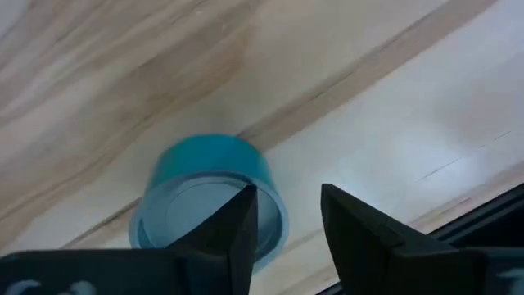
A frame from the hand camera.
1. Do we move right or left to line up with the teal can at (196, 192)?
Left!
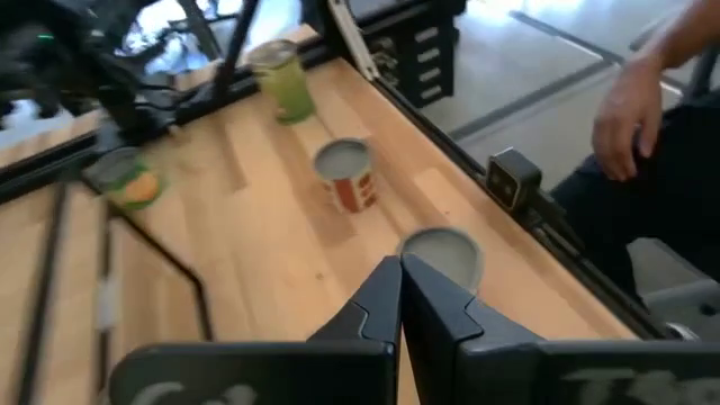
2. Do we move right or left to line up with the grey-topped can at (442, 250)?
Right!
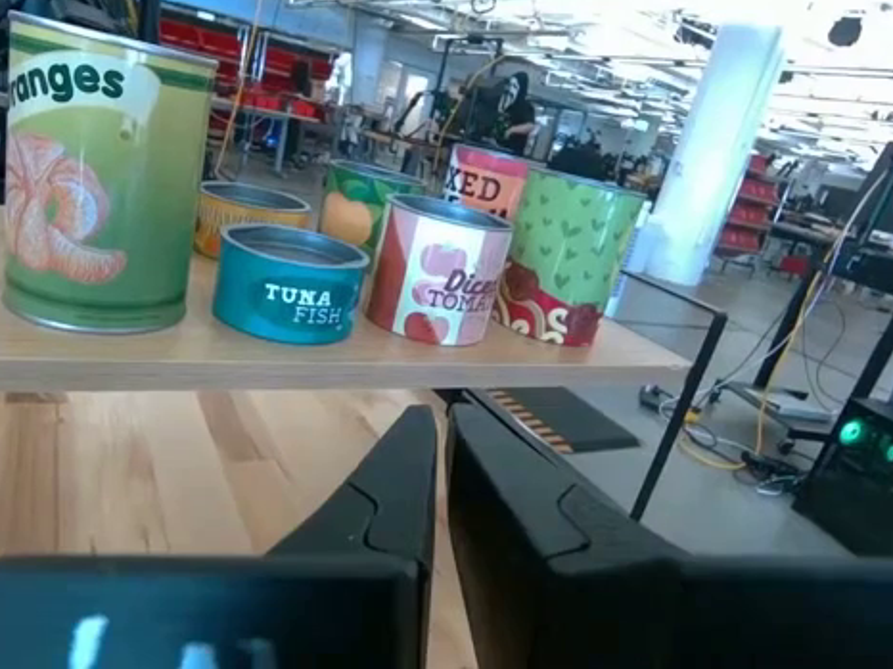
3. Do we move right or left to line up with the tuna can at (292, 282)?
Left!
